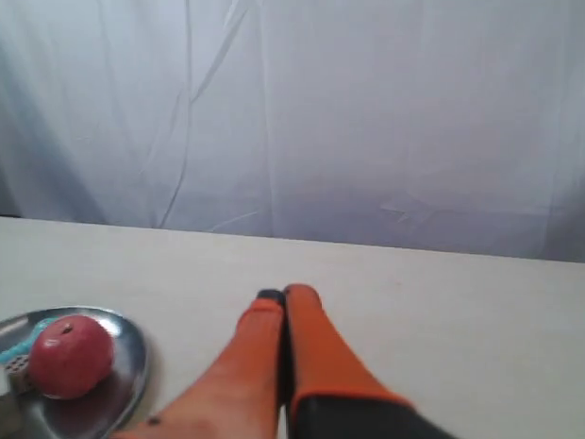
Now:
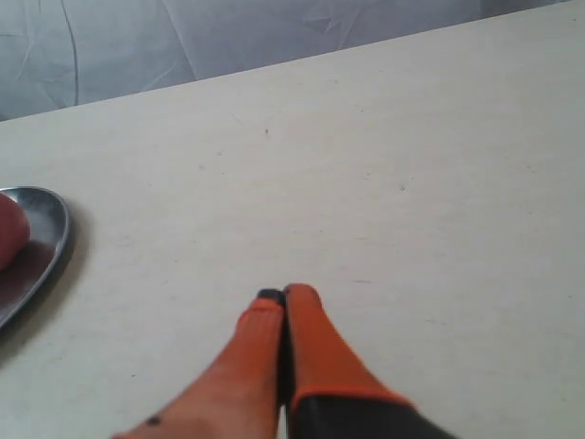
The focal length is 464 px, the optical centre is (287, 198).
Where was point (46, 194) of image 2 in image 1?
[135, 325]
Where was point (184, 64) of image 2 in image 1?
[267, 214]
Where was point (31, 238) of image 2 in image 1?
[114, 367]
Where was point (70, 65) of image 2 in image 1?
[173, 187]
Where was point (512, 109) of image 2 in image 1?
[554, 378]
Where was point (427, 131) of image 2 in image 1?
[474, 374]
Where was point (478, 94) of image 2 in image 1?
[526, 349]
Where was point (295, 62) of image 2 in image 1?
[366, 250]
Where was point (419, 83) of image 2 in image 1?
[474, 315]
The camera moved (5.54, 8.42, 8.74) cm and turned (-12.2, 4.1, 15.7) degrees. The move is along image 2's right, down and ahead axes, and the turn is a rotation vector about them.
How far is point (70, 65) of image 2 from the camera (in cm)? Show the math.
In image 1: (173, 187)
Lens distortion: small
With the camera's turn undone = (173, 187) rotated by (12.2, -4.1, -15.7) degrees = (122, 124)
Disparity in y = 124 - 65 = 59 px
Pixels from centre = 124 - 198 = -74 px
Depth = (focal length * move down - pixels from centre * move ahead) / disparity = (464 * 8.42 - (-74) * 8.74) / 59 = (3906.88 - (-646.76)) / 59 = 4553.64 / 59 = 77.2 cm
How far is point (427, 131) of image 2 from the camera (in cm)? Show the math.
In image 1: (474, 374)
Lens distortion: small
With the camera's turn undone = (474, 374) rotated by (12.2, -4.1, -15.7) degrees = (454, 218)
Disparity in y = 218 - 131 = 87 px
Pixels from centre = 218 - 198 = 20 px
Depth = (focal length * move down - pixels from centre * move ahead) / disparity = (464 * 8.42 - 20 * 8.74) / 87 = (3906.88 - 174.8) / 87 = 3732.08 / 87 = 42.9 cm
